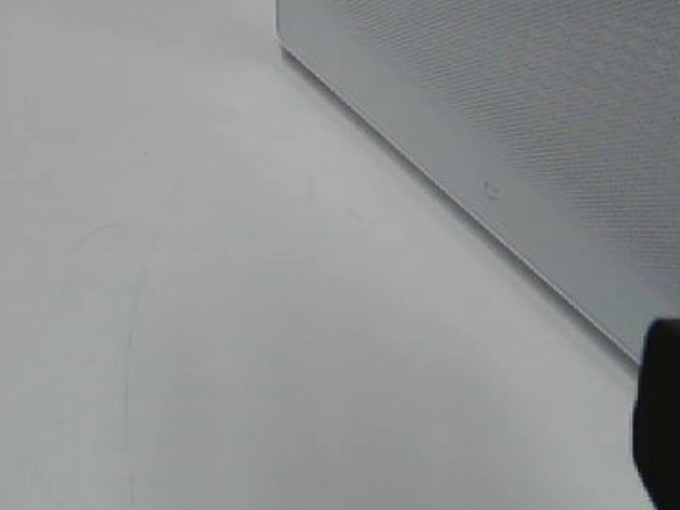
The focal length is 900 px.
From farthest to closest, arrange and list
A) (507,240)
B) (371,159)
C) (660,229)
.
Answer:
1. (371,159)
2. (507,240)
3. (660,229)

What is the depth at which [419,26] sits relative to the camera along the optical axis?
0.414 m

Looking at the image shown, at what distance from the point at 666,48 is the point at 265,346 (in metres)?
0.210

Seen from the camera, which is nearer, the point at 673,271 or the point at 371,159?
the point at 673,271

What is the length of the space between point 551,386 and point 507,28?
6.18 inches

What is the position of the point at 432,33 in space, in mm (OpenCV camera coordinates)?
(42, -101, 409)

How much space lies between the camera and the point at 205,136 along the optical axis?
19.46 inches

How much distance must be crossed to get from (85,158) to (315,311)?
0.160 m

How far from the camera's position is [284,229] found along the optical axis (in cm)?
45.6

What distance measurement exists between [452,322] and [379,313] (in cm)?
3.4

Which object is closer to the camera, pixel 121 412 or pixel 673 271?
pixel 673 271

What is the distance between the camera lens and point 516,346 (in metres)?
0.420

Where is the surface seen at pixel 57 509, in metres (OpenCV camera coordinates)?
(-0.114, 0.102, 0.366)

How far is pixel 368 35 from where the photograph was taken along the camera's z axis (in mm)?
452

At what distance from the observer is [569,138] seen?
0.369 m

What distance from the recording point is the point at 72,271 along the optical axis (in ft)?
1.431

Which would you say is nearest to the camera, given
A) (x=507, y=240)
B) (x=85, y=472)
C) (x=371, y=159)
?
(x=85, y=472)

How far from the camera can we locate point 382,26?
1.437ft

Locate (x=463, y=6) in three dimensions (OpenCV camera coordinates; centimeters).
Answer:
(5.2, -10.6, 38.3)

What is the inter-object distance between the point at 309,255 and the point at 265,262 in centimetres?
2.2

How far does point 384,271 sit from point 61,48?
0.251 m

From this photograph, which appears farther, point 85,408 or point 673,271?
point 85,408

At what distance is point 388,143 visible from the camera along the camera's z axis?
0.497 meters
